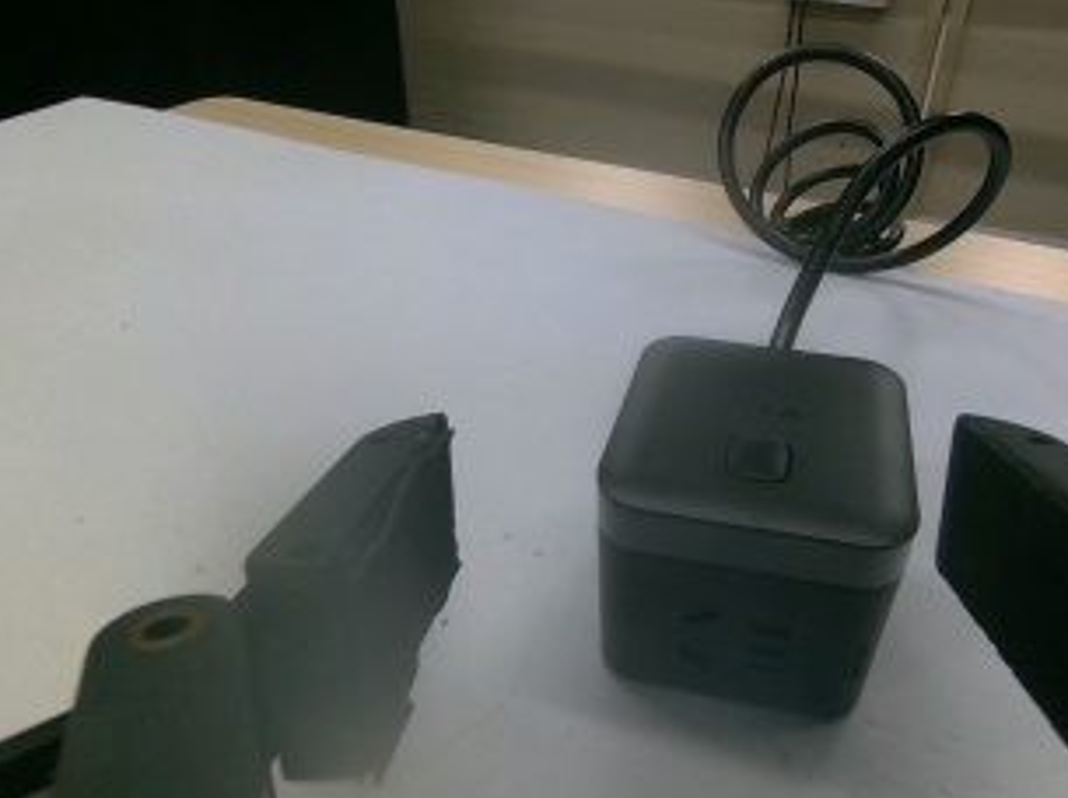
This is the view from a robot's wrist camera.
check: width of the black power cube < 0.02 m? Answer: no
